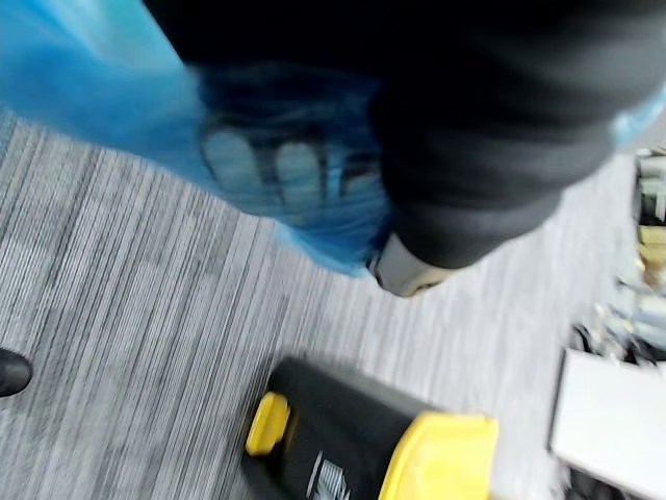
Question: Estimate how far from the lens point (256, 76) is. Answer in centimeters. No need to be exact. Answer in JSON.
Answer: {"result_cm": 7}

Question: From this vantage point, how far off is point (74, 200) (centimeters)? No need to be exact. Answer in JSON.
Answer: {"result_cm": 48}

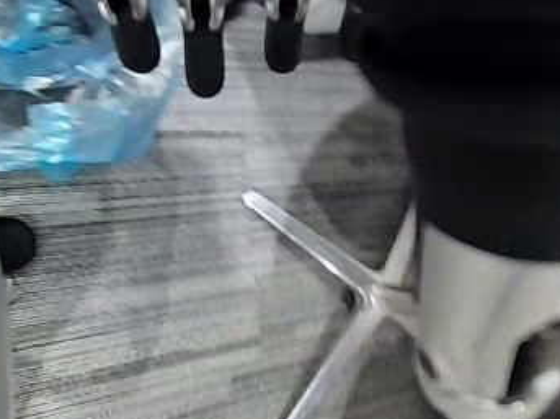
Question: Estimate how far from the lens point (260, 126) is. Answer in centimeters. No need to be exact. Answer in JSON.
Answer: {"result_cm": 68}

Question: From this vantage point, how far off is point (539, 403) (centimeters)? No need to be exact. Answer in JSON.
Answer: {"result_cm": 8}

